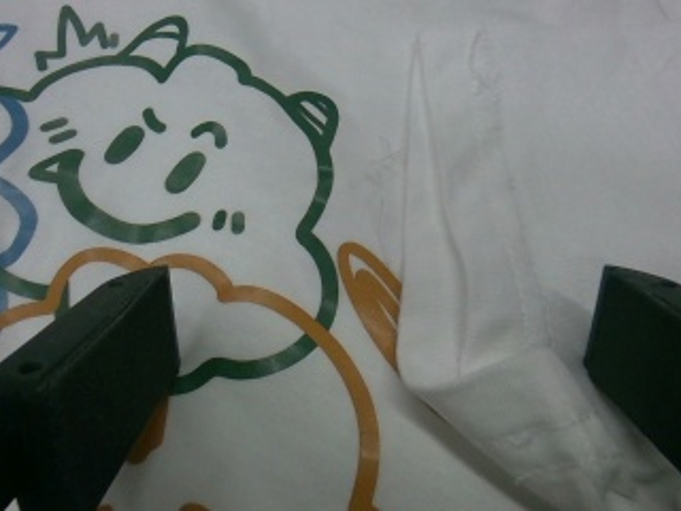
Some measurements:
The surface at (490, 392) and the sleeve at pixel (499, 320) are 17 mm apart.
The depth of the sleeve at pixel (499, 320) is 102 mm.
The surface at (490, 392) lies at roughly 93 mm from the camera.
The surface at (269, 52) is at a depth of 146 mm.
